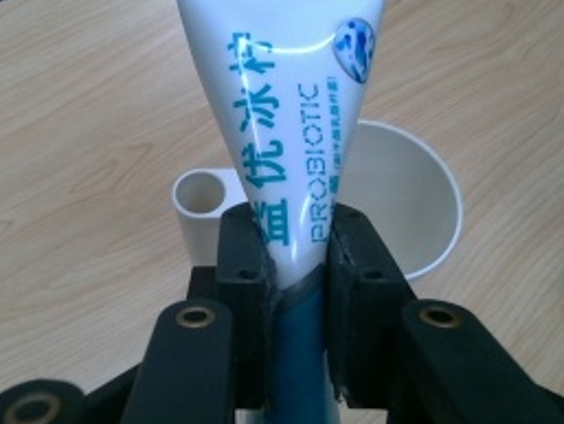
the toothpaste tube seen at (282,95) distance to camera	8.7 centimetres
the white cup seen at (407,198) camera depth	23.0 centimetres
the spot at pixel (409,69) distance from viewpoint	36.6 centimetres
excess range of the spot at pixel (295,284) relative to the spot at pixel (220,365)	3.2 centimetres
